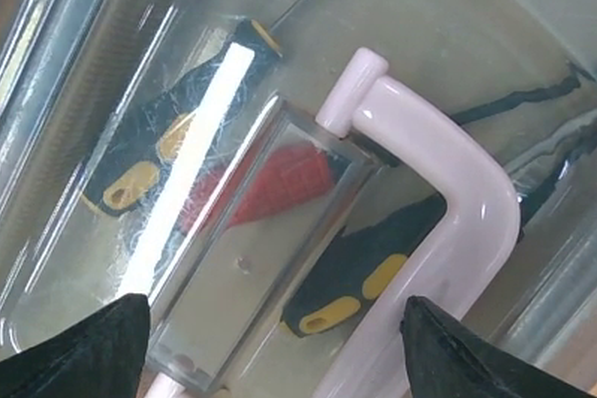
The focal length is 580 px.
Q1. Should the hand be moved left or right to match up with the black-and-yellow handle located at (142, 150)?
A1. left

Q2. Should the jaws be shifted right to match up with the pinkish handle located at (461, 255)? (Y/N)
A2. Y

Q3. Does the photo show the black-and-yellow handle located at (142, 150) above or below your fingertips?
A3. above

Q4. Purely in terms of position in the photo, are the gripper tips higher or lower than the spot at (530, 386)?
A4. higher

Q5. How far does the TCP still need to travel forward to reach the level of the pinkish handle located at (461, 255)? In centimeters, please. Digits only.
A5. 1.0

